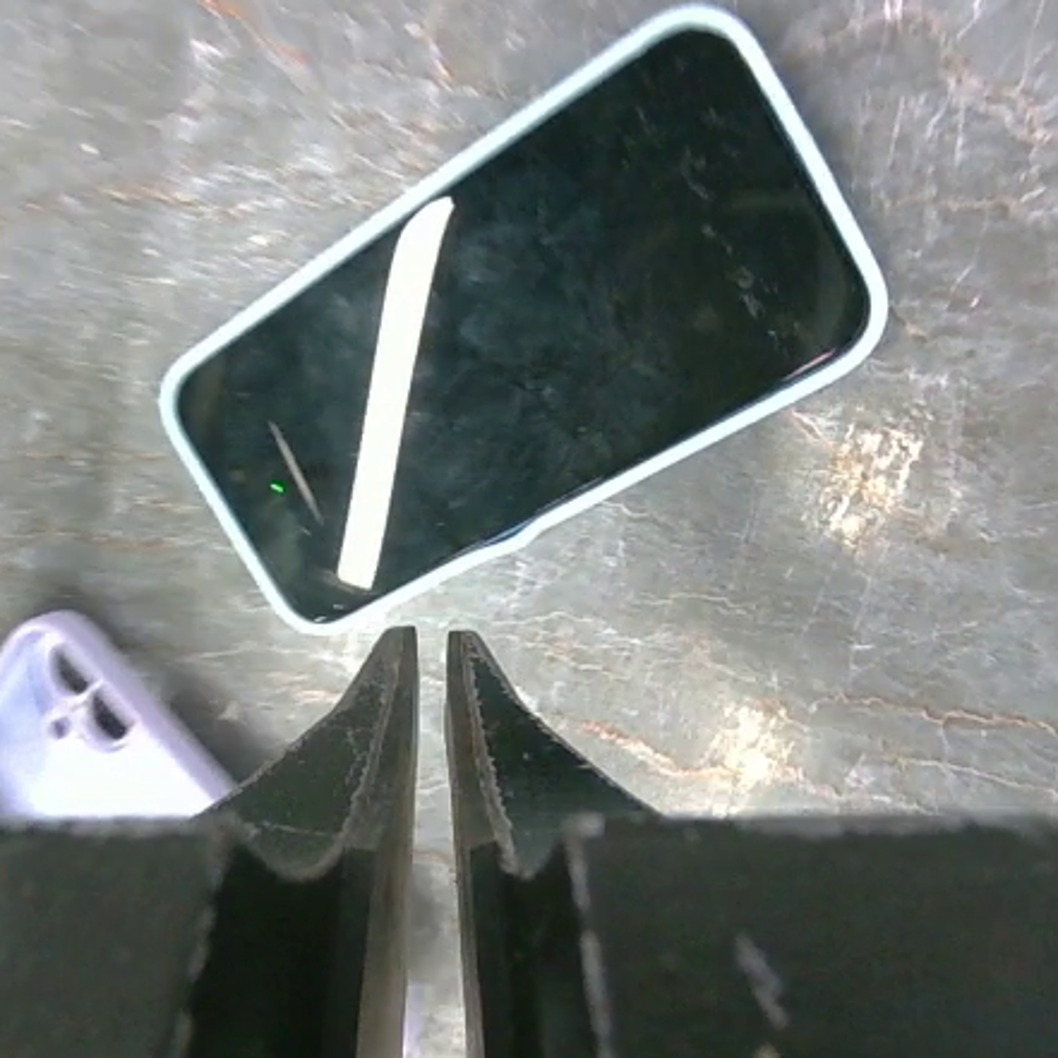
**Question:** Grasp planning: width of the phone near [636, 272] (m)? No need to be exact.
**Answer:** 0.08 metres

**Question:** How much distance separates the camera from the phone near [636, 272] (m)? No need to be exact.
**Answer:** 0.18 metres

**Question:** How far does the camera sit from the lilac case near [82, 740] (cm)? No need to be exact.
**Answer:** 27 centimetres

